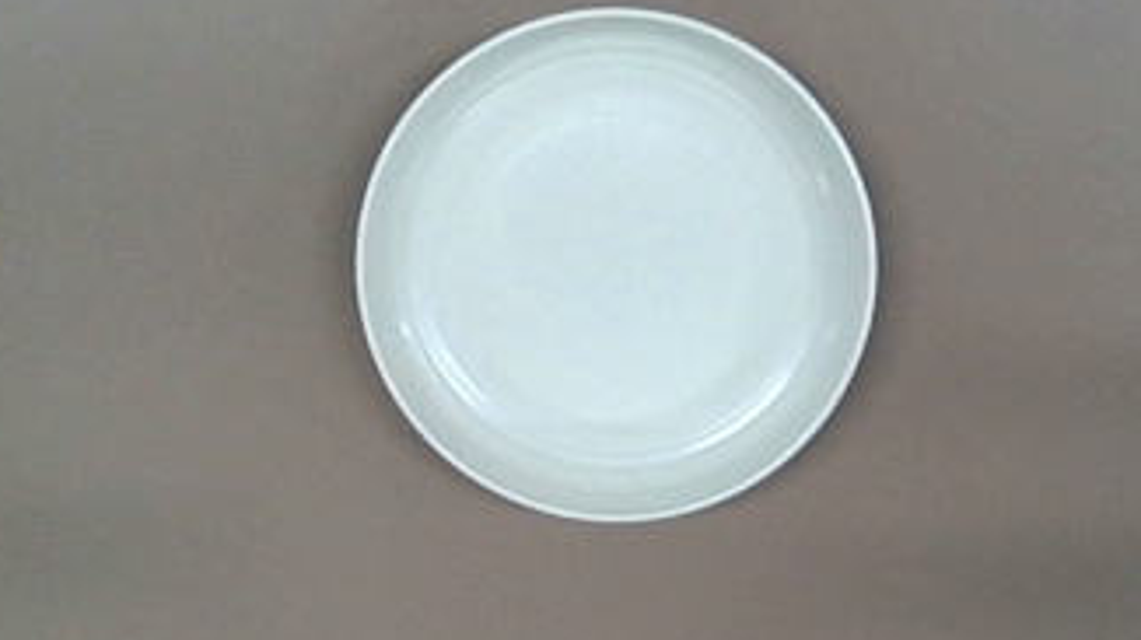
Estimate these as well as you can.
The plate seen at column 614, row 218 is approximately 0.197m in width.
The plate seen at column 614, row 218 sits 0.531m from the camera.
